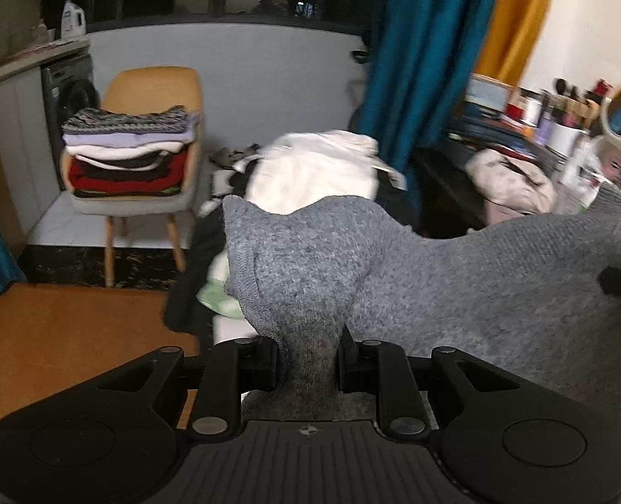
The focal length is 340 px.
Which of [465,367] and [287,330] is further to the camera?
[287,330]

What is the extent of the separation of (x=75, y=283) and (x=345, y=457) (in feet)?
5.125

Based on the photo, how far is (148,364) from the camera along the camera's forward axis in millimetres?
84

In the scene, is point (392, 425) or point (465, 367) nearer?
point (392, 425)

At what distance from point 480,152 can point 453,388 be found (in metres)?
0.855

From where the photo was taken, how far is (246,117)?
228.3 cm

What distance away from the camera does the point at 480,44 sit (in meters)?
0.776

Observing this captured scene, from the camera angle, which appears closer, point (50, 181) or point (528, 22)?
point (528, 22)

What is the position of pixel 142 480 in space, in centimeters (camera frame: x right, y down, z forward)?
(-2.8, 3.9, 4.3)

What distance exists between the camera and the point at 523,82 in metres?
0.967

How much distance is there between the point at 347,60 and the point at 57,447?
8.193 feet

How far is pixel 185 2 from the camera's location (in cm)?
173.7

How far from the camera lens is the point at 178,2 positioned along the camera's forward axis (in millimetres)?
1721

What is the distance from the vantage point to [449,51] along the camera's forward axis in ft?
2.617

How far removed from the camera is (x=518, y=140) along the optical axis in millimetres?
824

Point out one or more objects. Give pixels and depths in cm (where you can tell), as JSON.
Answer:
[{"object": "grey knit sweater", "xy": [465, 273]}, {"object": "chair", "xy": [151, 87], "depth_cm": 116.6}]

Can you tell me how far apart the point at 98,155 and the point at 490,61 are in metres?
1.371

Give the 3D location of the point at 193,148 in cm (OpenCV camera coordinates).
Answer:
(-39.7, -35.2, 107.1)
